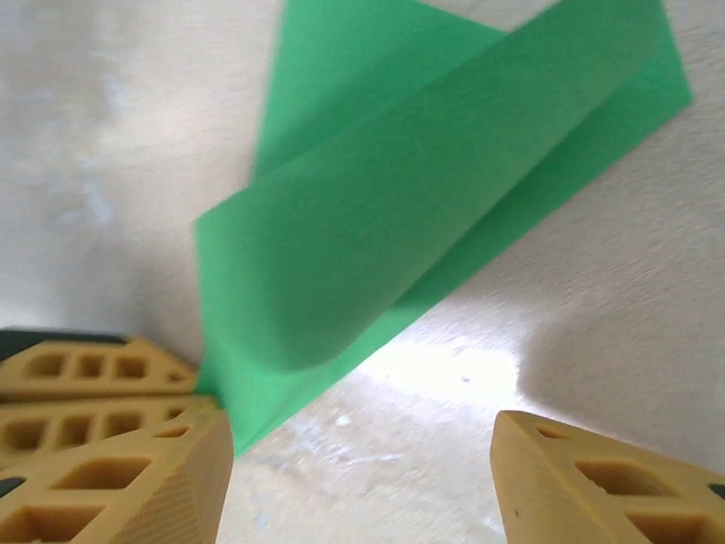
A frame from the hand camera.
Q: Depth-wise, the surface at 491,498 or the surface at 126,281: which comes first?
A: The surface at 491,498.
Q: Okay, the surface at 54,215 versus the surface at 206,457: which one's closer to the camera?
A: The surface at 206,457.
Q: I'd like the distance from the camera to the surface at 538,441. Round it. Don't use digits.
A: Eight centimetres.
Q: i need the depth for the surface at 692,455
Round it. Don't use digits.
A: Nine centimetres.
